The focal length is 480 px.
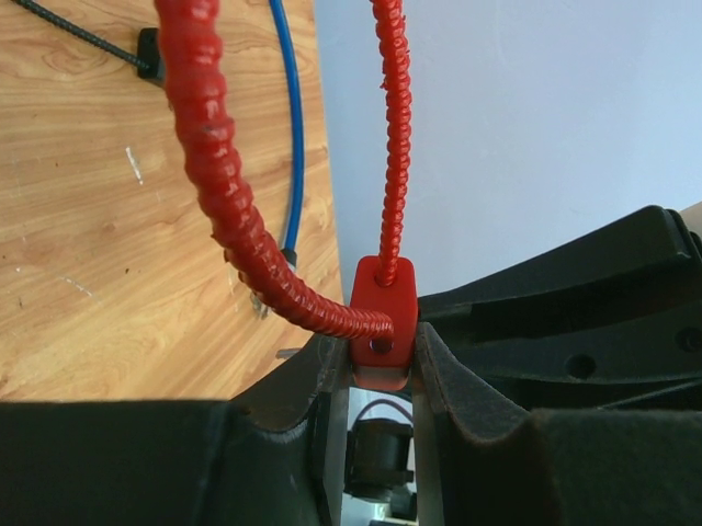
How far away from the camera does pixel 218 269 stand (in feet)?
1.397

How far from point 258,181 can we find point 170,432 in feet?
1.557

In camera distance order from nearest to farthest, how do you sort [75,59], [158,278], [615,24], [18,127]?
1. [18,127]
2. [75,59]
3. [158,278]
4. [615,24]

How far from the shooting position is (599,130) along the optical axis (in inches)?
25.30

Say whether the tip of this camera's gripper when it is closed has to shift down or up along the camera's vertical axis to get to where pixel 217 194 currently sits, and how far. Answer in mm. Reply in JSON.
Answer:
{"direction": "up", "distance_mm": 29}

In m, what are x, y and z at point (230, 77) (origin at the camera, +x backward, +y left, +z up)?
(-0.437, 0.108, 0.168)

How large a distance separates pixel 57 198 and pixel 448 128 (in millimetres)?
556

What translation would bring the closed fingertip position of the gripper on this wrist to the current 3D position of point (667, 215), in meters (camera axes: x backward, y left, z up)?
(-0.005, -0.099, 0.036)

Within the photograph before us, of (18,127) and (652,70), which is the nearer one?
(18,127)

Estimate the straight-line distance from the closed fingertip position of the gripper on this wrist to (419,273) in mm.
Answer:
661

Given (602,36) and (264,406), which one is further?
(602,36)

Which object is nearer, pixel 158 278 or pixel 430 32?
pixel 158 278

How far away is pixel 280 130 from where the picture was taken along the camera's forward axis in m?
0.533

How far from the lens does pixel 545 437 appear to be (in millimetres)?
33

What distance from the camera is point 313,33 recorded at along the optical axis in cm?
61.4

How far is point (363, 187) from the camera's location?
0.778 m

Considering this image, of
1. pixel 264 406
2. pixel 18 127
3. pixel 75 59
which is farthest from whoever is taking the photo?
pixel 75 59

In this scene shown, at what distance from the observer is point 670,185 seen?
638 mm

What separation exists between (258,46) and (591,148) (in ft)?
1.549

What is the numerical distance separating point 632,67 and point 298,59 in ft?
1.440

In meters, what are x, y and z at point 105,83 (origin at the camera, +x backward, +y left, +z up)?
(-0.305, 0.152, 0.112)

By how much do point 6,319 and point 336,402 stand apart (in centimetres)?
23.2

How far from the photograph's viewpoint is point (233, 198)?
0.206 ft

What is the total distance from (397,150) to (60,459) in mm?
88

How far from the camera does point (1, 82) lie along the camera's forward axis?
9.63 inches

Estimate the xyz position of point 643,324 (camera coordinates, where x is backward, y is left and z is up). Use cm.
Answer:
(-14.4, -9.4, -2.0)

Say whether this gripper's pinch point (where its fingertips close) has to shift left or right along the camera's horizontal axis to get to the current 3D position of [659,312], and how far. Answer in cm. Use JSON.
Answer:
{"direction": "right", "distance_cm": 8.9}
